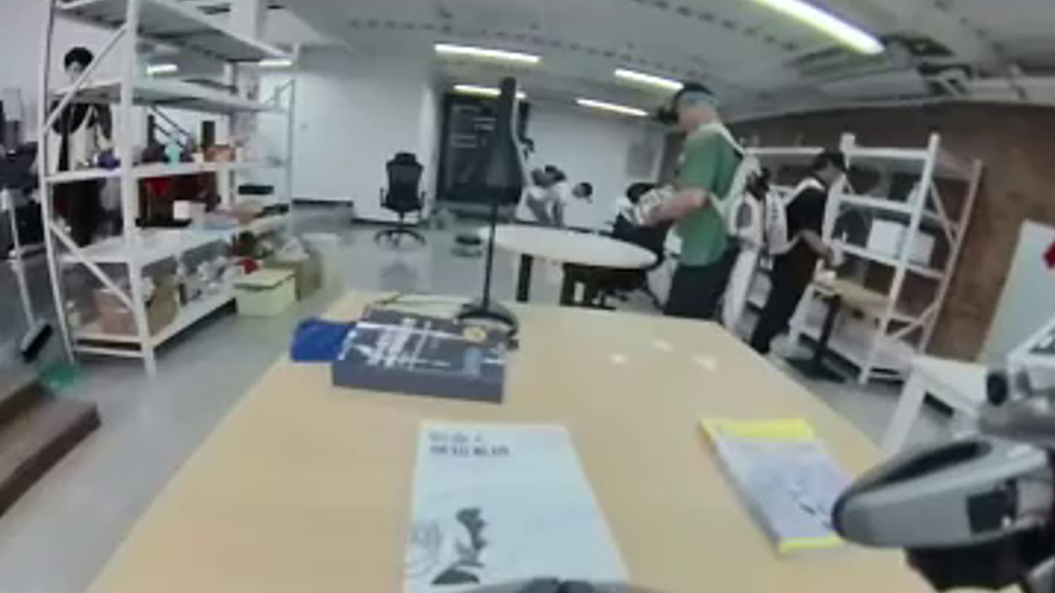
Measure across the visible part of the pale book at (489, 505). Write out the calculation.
Physical span ≈ 19.2 cm
Opposite edges: (409, 513), (594, 496)
Span in the image = √((594 − 409)² + (513 − 496)²) = 186 px
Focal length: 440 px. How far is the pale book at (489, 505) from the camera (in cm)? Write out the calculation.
Depth = focal length × physical span / span in the image = 440 × 19.2 / 186 = 45.4 cm
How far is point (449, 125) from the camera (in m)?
5.748
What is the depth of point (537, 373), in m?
0.735
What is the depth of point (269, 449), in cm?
44.9
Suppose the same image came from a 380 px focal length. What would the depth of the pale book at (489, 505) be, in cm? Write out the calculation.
Depth = focal length × physical span / span in the image = 380 × 19.2 / 186 = 39.2 cm
